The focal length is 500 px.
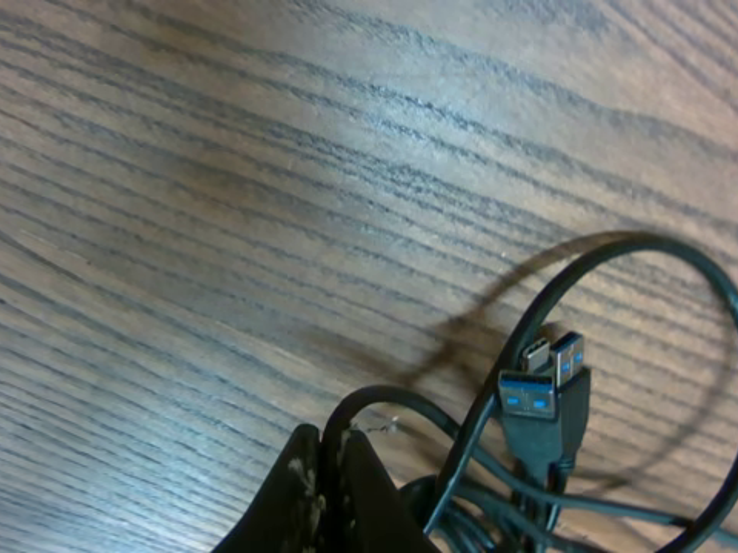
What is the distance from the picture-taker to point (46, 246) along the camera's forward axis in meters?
0.120

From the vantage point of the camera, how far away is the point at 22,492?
0.136 m

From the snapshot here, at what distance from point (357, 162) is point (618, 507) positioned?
151 mm

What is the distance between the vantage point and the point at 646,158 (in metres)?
0.144

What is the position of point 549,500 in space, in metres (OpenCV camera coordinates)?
(0.058, 0.072, 0.163)

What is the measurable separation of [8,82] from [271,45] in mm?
61

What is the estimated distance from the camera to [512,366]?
0.146 meters

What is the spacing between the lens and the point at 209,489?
147 millimetres

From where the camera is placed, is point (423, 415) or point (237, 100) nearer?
point (237, 100)

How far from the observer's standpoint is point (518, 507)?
0.165 metres

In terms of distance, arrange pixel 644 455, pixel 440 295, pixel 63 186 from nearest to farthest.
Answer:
1. pixel 63 186
2. pixel 440 295
3. pixel 644 455

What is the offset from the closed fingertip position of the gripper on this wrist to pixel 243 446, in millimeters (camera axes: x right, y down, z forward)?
(-30, 16, 50)

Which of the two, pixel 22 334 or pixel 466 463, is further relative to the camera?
pixel 466 463

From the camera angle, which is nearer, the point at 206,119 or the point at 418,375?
the point at 206,119

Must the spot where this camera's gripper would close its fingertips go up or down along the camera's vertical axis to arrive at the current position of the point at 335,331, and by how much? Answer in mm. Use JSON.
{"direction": "up", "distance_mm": 19}

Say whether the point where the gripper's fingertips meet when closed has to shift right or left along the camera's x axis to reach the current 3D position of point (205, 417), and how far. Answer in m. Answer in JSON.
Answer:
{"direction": "left", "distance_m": 0.040}

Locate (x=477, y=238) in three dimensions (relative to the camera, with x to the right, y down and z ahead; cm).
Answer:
(3.0, -1.0, 14.1)

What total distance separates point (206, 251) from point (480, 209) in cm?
7.4

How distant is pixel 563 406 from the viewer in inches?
5.74

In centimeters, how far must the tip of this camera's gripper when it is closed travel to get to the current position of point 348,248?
5.8

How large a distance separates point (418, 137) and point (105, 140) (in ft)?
0.254

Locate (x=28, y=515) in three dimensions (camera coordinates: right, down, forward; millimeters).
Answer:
(-100, 70, 139)

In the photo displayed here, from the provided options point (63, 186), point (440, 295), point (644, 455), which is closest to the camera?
point (63, 186)

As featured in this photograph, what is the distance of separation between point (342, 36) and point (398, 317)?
0.246 feet

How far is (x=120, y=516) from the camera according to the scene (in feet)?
0.473

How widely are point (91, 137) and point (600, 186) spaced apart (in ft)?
0.441

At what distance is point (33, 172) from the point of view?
0.376 ft
